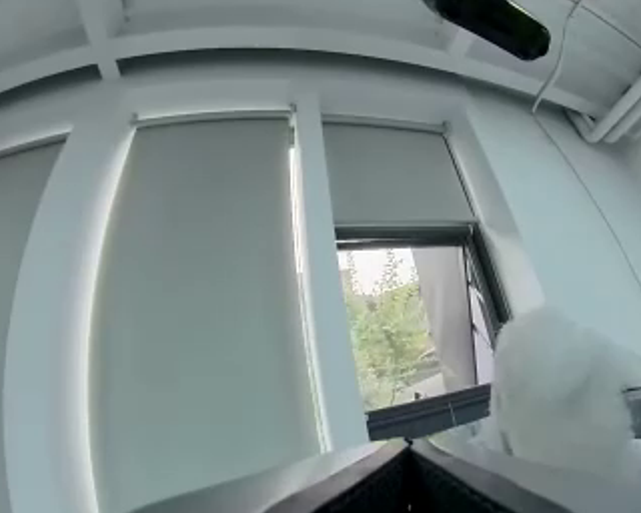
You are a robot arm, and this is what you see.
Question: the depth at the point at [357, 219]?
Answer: ~124 cm

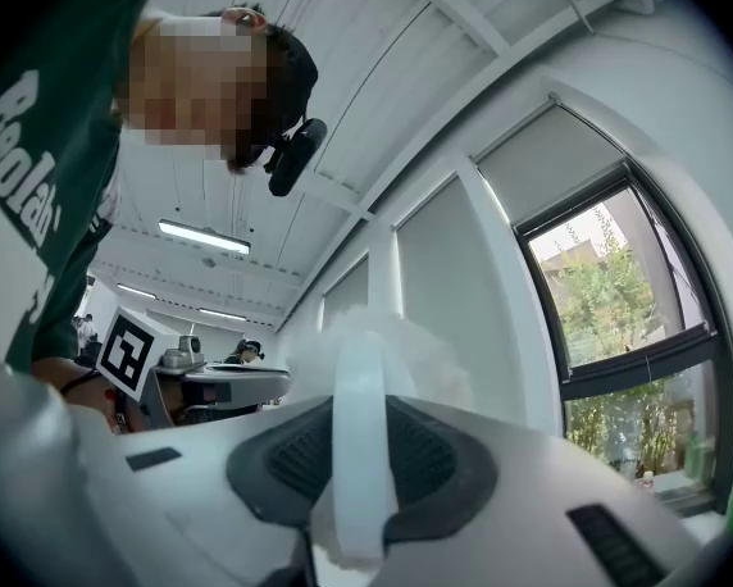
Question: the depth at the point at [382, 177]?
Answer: ~143 cm

